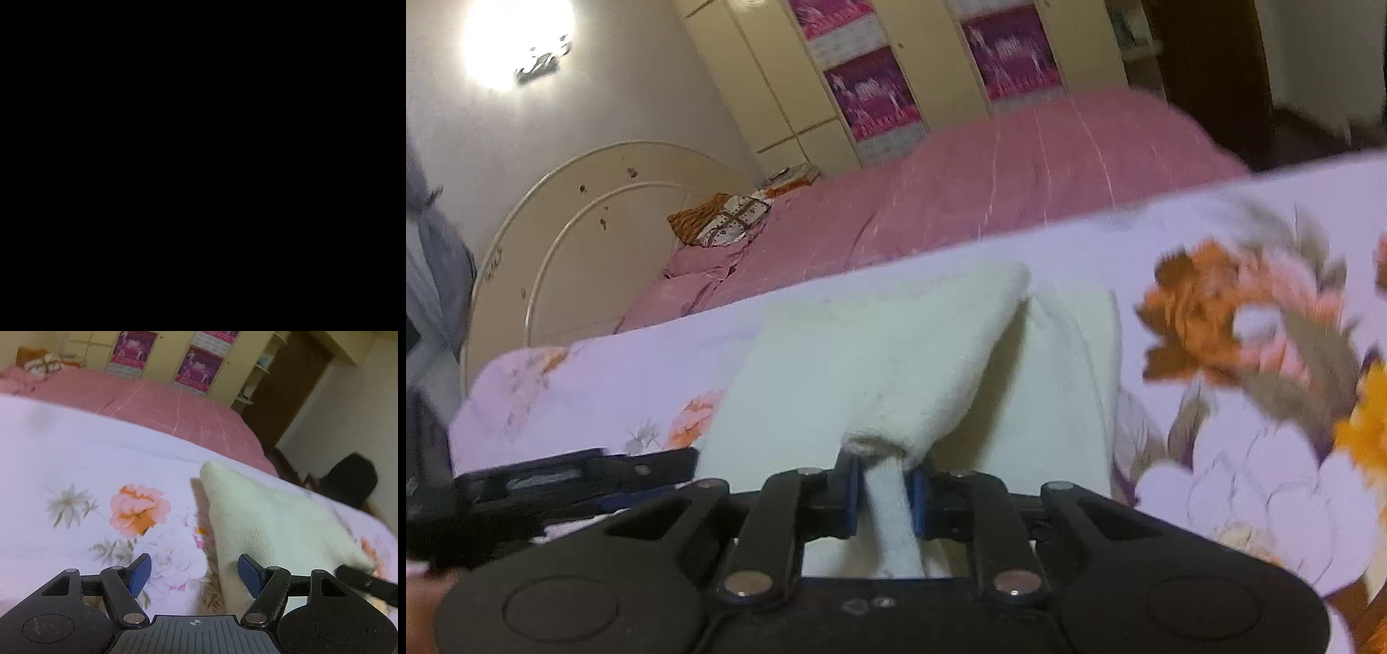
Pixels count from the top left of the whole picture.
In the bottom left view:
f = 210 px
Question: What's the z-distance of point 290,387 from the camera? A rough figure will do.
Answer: 2.6 metres.

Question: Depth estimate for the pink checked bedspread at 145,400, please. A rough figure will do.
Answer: 1.1 metres.

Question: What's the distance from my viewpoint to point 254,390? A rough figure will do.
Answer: 2.6 metres.

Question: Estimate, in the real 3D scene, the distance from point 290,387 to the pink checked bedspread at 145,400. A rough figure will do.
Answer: 2.4 metres.

